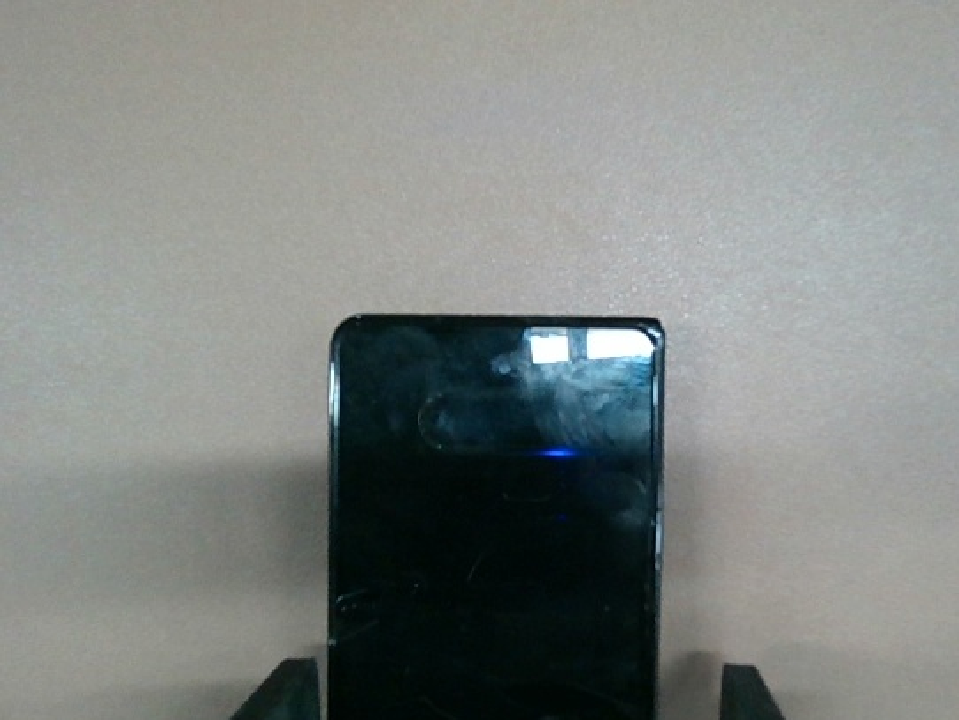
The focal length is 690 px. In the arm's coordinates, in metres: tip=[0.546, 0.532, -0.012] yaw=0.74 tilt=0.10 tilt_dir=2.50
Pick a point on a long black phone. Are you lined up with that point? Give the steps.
Long black phone: at (498, 441)
Going straight down, the gripper lands at: (525, 676)
Error right in the picture ≈ -0.003 m
Error up in the picture ≈ 0.057 m
Picture right, in the arm's axes = (cos(yaw), sin(yaw)) = (cos(0.74), sin(0.74)) = (0.738, 0.674)
Picture up, in the arm's axes = (-sin(yaw), cos(yaw)) = (-0.674, 0.738)
Move = error right * picture right + error up * picture up = -0.003 * (0.738, 0.674) + 0.057 * (-0.674, 0.738) = (-0.041, 0.040) m
Target = tip + move = (0.546, 0.532) + (-0.041, 0.040) = (0.505, 0.572) m
Distance to move = sqrt((-0.041)^2 + 0.040^2) = 0.057 m
Lined up (within 0.02 m)? 0.057 >= 0.02, so no
